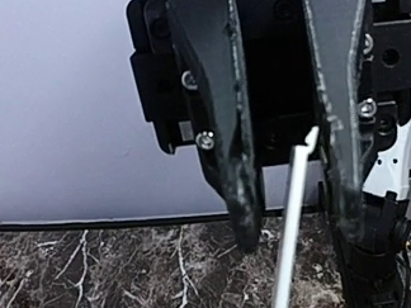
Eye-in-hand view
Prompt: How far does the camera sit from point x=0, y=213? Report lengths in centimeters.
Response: ~85.9 cm

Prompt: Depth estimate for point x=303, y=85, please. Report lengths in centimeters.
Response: ~14.9 cm

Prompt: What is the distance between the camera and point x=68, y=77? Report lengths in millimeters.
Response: ~673 mm

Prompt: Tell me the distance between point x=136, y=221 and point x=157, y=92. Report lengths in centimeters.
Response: ~63.2 cm

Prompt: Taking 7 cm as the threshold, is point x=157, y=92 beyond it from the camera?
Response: yes

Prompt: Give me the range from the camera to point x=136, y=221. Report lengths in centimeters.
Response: ~77.2 cm

